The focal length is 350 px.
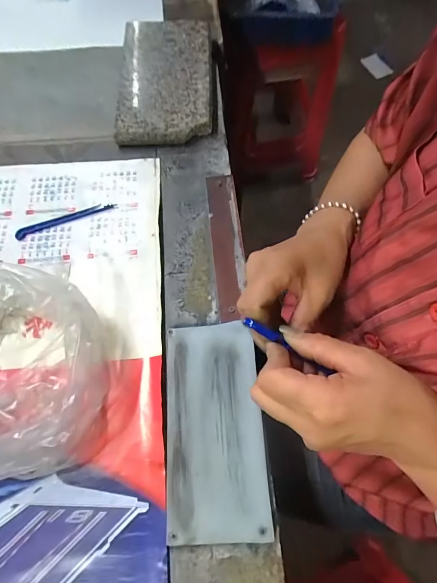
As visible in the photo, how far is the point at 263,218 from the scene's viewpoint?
1.40 metres

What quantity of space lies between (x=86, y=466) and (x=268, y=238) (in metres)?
1.22

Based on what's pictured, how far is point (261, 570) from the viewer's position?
300 millimetres

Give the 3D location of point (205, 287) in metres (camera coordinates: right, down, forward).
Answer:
(-0.015, -0.005, 0.406)

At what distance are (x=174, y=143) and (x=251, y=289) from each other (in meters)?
0.33

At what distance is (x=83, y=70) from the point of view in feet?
1.78

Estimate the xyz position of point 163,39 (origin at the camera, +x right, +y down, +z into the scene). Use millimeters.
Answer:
(-93, -424, 583)

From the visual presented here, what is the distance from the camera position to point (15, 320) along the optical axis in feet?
1.27

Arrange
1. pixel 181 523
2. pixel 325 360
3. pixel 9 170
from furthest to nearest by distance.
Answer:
pixel 9 170 > pixel 181 523 > pixel 325 360

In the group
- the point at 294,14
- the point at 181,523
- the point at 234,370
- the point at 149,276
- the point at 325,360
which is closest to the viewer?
the point at 325,360

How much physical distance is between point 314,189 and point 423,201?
1.22 m

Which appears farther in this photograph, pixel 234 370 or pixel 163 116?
pixel 163 116

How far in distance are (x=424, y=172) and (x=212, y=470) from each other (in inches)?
11.99

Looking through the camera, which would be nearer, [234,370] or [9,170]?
[234,370]

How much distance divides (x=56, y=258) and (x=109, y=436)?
0.22 metres

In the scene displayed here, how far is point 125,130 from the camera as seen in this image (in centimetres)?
48.1

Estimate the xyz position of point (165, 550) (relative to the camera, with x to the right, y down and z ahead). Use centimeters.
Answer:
(-4.7, 22.8, 30.6)

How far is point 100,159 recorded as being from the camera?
48.5cm

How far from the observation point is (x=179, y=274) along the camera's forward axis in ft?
1.35

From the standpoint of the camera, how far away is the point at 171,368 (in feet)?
1.20

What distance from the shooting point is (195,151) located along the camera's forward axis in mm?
491

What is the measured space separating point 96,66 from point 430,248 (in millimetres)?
555

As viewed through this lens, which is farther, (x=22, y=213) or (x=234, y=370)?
(x=22, y=213)
